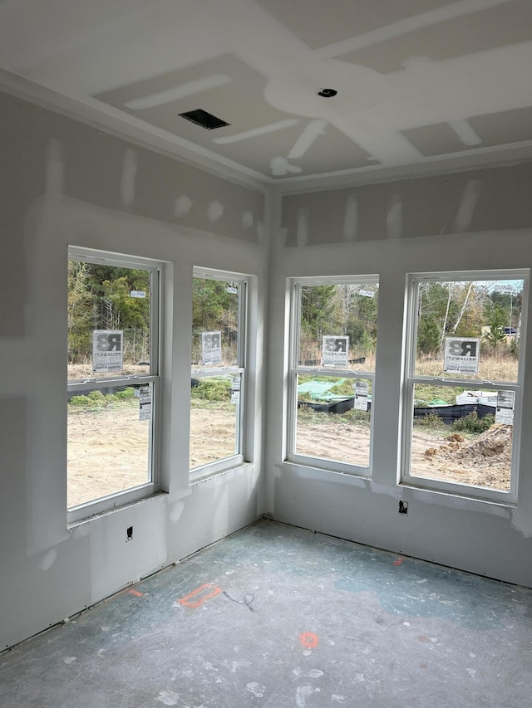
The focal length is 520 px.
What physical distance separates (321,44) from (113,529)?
2.96 m

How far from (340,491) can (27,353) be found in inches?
106

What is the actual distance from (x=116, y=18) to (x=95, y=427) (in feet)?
7.38

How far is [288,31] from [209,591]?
3.20 m

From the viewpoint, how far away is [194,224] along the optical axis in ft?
12.6

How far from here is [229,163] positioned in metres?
4.00

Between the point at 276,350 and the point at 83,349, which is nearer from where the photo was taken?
the point at 83,349

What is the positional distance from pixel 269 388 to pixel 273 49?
115 inches

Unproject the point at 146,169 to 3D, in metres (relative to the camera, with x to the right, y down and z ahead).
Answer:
(-0.79, -1.22, 3.45)

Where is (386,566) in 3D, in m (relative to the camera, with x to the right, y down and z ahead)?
(0.89, 1.58, 3.88)

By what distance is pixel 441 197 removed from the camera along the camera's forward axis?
384cm

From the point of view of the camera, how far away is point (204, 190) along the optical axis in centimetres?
391

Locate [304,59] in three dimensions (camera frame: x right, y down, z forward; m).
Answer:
(0.17, -1.32, 2.34)

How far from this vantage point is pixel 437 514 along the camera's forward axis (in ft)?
12.9

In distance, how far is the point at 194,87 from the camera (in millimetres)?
2678

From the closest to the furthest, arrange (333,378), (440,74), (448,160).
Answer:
1. (440,74)
2. (448,160)
3. (333,378)

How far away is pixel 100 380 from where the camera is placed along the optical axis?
3328 millimetres

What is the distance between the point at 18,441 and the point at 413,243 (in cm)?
300

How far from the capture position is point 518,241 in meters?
3.58

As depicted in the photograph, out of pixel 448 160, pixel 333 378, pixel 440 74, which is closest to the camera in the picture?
pixel 440 74

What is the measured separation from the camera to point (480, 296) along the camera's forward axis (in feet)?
12.5

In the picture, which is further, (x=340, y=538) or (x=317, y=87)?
(x=340, y=538)

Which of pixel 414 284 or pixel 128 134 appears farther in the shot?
pixel 414 284
